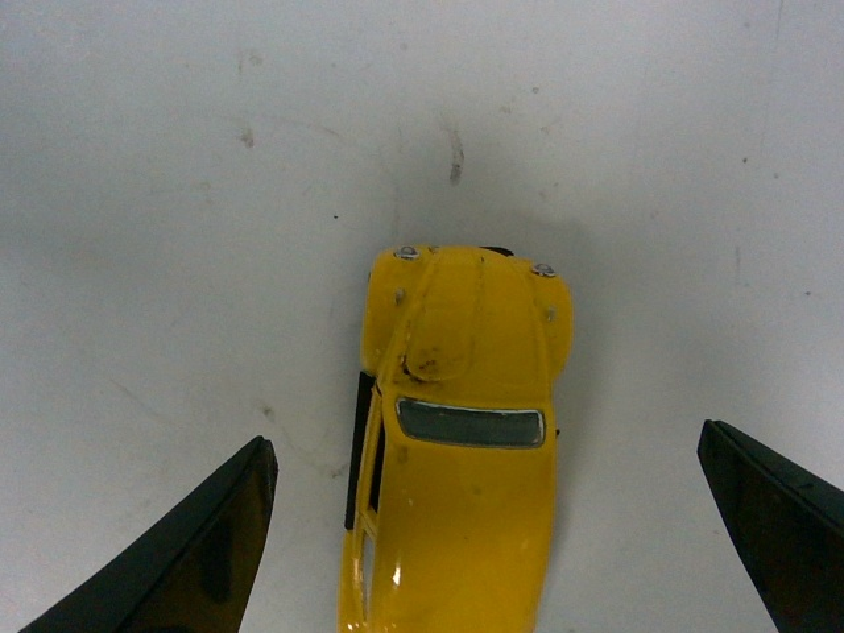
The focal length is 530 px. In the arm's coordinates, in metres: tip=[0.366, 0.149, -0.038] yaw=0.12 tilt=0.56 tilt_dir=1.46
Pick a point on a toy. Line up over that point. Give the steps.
Toy: at (455, 516)
Going straight down, the gripper lands at: (463, 440)
Gap right in the picture ≈ -0.003 m
Gap up in the picture ≈ -0.013 m
Picture right, in the arm's axes = (cos(yaw), sin(yaw)) = (cos(0.12), sin(0.12)) = (0.993, 0.120)
Picture up, in the arm's axes = (-sin(yaw), cos(yaw)) = (-0.120, 0.993)
Move = gap right × picture right + gap up × picture up = -0.003 × (0.993, 0.120) + (-0.013) × (-0.120, 0.993) = (-0.001, -0.013) m
Target = tip + move = (0.366, 0.149) + (-0.001, -0.013) = (0.365, 0.136) m
Length of the move = √((-0.001)² + (-0.013)²) = 0.013 m
Lined up before moving (within 0.02 m)? 0.013 < 0.02, so yes
